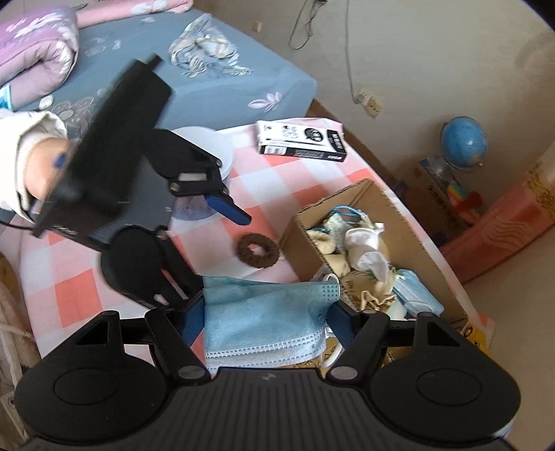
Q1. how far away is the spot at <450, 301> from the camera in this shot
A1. Roughly 10.2 inches from the viewpoint.

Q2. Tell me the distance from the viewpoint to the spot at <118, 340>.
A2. The camera is 2.5 inches from the spot at <118, 340>.

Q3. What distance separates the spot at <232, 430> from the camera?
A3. 1.5 inches, roughly.

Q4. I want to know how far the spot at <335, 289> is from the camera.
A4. 4.9 inches from the camera.

